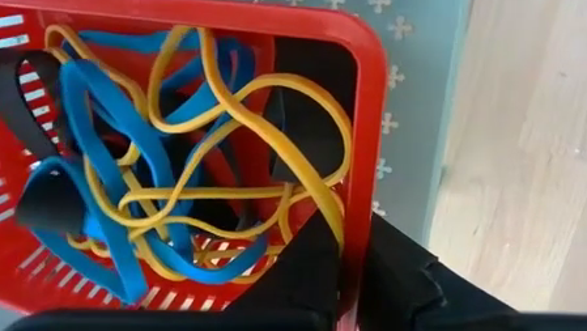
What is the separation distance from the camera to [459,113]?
0.273 m

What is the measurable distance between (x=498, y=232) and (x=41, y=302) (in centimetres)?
25.9

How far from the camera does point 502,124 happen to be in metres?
0.264

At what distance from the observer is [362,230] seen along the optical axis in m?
0.081

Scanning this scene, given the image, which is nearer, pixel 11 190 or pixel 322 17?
pixel 322 17

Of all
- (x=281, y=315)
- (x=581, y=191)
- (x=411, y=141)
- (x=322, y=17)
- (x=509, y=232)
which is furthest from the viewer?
(x=509, y=232)

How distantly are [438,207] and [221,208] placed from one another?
0.599 ft

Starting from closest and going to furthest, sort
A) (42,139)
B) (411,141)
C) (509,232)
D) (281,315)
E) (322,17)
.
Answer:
(281,315) → (322,17) → (411,141) → (42,139) → (509,232)

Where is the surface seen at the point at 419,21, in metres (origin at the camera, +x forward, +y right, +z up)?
(0.130, 0.039, 0.045)

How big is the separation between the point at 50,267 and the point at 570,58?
0.294 meters

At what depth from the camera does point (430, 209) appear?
143mm

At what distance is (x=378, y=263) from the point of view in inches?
2.99

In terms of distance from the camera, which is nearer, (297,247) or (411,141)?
(297,247)

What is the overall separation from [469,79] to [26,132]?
0.243m

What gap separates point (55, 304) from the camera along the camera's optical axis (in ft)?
0.565

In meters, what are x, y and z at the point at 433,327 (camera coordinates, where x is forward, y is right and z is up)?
(0.053, 0.018, -0.020)

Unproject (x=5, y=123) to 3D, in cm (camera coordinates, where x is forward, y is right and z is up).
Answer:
(16.8, -11.4, 1.7)

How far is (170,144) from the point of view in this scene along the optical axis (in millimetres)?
145

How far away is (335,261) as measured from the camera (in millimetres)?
75

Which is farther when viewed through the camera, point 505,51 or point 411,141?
point 505,51

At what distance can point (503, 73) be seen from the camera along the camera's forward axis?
0.258m

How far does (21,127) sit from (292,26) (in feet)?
0.467

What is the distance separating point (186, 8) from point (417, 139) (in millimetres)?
88
